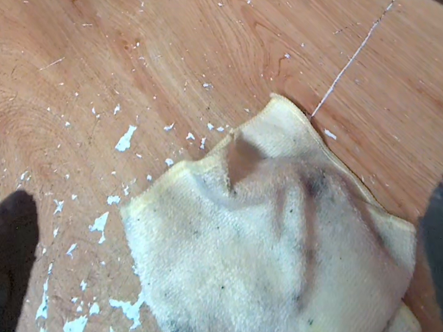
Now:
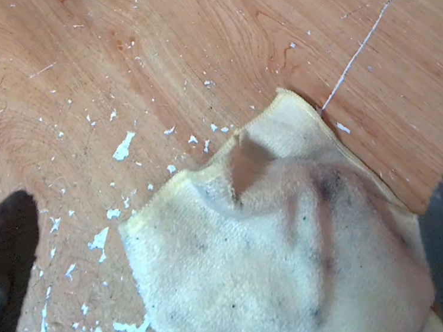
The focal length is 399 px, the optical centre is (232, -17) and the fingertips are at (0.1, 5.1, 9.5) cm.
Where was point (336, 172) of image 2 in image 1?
[322, 172]
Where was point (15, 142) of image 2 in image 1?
[23, 129]
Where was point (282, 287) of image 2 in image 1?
[268, 273]
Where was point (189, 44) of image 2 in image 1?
[190, 48]
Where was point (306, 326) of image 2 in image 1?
[288, 309]
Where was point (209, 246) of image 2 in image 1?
[202, 232]
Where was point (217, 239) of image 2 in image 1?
[210, 226]
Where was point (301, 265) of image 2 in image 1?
[286, 254]
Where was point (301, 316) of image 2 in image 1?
[283, 300]
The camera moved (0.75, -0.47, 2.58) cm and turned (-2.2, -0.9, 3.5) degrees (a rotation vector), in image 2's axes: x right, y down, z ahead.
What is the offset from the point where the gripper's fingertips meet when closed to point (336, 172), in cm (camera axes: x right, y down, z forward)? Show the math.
Same point in image 1: (322, 172)
Lens distortion: small
Without the rotation = (322, 172) rotated by (2.2, 0.9, -3.5) degrees = (338, 148)
Parallax in y = 148 − 172 = -24 px
Pixels from centre = 148 − (-17) = 165 px
Depth = (focal length × move down − pixels from centre × move ahead) ÷ parallax = (399 × (-0.47) − 165 × 2.58) ÷ (-24) = (-187.53 − 425.7) ÷ (-24) = -613.23 ÷ (-24) = 25.6 cm
Right of the camera ≈ 6.7 cm
Down from the camera ≈ 11.3 cm
Offset = (right, down, depth) − fingertips = (6.7, 11.3, 25.6) − (0.1, 5.1, 9.5) = (6.6, 6.2, 16.1) cm
Would the fingertips close on that exact spot? no
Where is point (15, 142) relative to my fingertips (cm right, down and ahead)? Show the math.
Same point in image 1: (23, 129)
Lens distortion: small
Without the rotation = (23, 129) rotated by (2.2, 0.9, -3.5) degrees = (42, 123)
Parallax in x = 42 − 15 = 27 px
Pixels from centre = 42 − 232 = -190 px
Depth = (focal length × move right − pixels from centre × move ahead) ÷ parallax = (399 × 0.75 − (-190) × 2.58) ÷ 27 = (299.25 − (-490.2)) ÷ 27 = 789.45 ÷ 27 = 29.2 cm
Right of the camera ≈ -15.9 cm
Down from the camera ≈ 10.9 cm
Offset = (right, down, depth) − fingertips = (-15.9, 10.9, 29.2) − (0.1, 5.1, 9.5) = (-16.0, 5.8, 19.7) cm
Would the fingertips close on that exact spot? no
